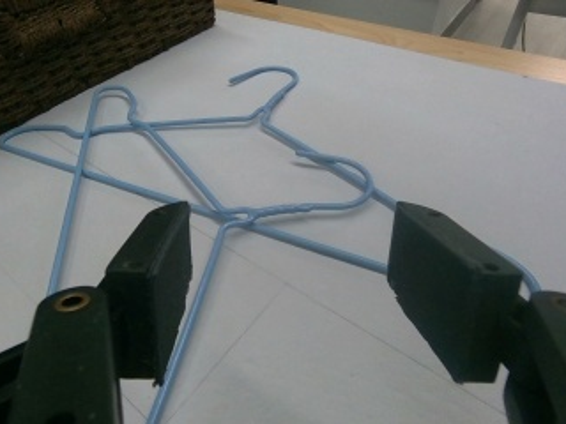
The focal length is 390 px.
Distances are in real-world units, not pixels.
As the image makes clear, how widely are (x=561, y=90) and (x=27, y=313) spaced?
42.3cm

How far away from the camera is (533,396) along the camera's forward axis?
65 mm

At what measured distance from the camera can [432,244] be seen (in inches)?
3.31

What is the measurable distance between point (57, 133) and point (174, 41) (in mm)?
178

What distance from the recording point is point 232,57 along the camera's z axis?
400 mm

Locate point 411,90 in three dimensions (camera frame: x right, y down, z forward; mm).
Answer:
(111, -105, 342)

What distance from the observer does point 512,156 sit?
0.28 meters

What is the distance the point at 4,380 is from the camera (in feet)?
0.19

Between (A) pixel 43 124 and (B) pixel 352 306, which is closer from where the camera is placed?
(B) pixel 352 306

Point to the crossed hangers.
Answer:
(174, 124)

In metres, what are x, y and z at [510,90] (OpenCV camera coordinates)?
(0.191, -0.103, 0.337)

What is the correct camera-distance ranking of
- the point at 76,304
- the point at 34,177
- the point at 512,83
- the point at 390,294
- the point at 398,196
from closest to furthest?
the point at 76,304 → the point at 390,294 → the point at 398,196 → the point at 34,177 → the point at 512,83

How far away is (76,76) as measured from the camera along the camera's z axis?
0.35 metres

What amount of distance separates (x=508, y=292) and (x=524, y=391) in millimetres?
16

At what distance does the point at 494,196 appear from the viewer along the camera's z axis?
0.25 m

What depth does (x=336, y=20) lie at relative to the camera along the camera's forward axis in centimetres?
50.9

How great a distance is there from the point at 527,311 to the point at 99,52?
40.1cm

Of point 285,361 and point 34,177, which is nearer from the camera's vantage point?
point 285,361
